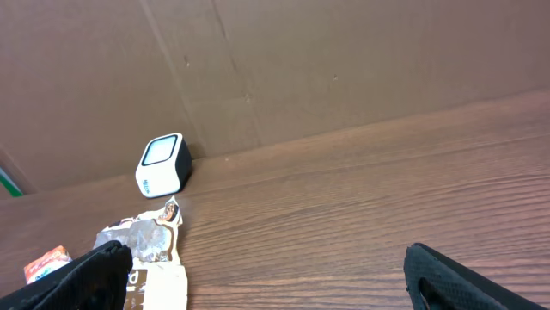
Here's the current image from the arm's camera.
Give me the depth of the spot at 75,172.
797 millimeters
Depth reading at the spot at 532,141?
394 millimeters
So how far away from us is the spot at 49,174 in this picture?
818 millimeters
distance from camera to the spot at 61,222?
600 millimeters
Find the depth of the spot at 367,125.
593 millimeters
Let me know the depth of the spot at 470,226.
300 millimeters
